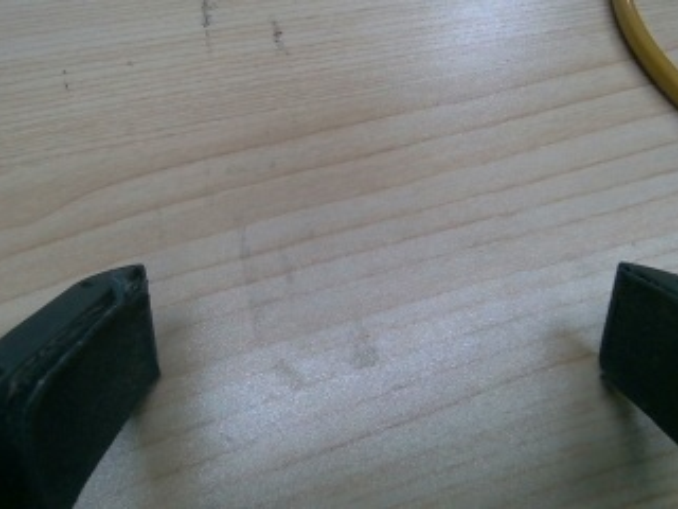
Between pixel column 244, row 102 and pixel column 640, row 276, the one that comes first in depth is pixel column 640, row 276.
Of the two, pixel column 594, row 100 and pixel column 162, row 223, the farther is pixel column 594, row 100.
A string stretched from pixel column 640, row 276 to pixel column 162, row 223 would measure eleven centimetres.
